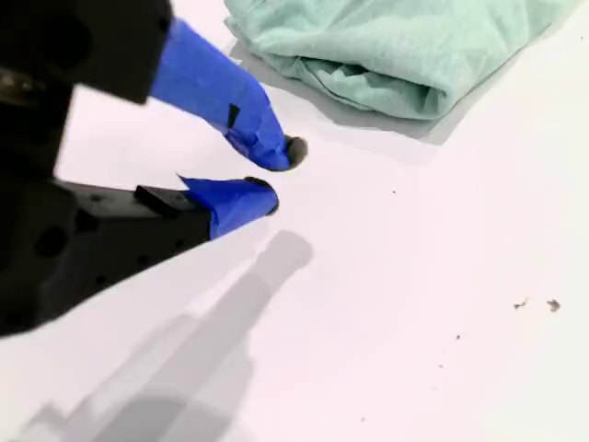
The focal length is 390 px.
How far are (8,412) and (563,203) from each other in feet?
0.68

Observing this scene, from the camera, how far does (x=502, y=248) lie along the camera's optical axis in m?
0.12

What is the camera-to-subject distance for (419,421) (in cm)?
9.9

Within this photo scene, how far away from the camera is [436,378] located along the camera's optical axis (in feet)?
0.34

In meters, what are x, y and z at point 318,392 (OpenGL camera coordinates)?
(0.001, -0.055, -0.112)

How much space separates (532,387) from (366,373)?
4.0 centimetres

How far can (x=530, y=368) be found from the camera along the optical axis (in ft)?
0.32

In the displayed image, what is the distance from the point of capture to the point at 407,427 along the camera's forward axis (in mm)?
98

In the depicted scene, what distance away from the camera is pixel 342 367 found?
11.4cm

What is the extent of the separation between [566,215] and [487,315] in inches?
1.72

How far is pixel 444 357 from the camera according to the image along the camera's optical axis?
10.6cm

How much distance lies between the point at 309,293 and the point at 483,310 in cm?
5.4

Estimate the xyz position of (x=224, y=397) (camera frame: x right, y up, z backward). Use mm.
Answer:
(-27, -61, -121)

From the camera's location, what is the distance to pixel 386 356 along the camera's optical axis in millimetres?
113

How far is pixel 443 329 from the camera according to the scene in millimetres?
112

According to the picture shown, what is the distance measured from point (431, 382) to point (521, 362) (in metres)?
0.02

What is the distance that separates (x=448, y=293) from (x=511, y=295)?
16 millimetres

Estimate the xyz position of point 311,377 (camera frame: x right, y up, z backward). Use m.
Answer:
(-0.001, -0.052, -0.116)
